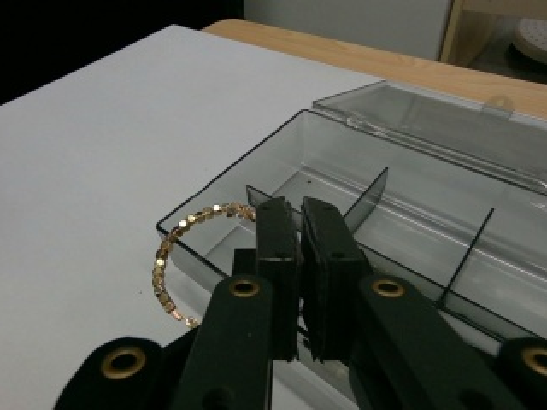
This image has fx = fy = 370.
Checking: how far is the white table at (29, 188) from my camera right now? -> about 27.3 cm
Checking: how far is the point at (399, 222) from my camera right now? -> about 22.0 cm
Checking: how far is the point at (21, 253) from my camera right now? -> about 22.8 cm
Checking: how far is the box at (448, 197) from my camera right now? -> about 20.6 cm
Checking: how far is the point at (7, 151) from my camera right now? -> about 31.2 cm
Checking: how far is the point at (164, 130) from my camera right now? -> about 31.2 cm
